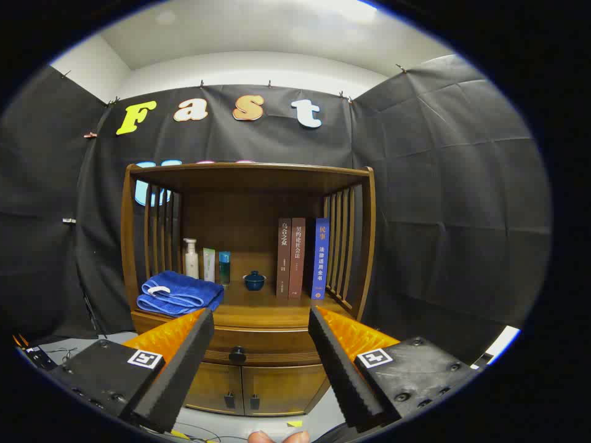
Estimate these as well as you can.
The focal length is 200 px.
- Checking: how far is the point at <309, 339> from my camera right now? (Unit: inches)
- 14.4 inches
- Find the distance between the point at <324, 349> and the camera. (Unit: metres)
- 0.096 metres
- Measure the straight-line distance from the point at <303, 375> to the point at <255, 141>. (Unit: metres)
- 1.258 metres
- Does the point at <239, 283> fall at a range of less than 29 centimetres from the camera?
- Nope
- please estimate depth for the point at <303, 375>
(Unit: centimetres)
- 35.5 centimetres
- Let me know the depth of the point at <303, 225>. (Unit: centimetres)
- 57.1 centimetres
